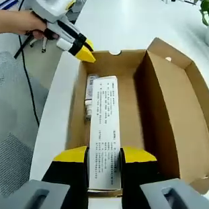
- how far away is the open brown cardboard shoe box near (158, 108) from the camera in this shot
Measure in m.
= 0.250
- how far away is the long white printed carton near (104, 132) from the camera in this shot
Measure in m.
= 0.122
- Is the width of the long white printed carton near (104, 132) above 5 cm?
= no
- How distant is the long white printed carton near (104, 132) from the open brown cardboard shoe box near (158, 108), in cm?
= 16.3
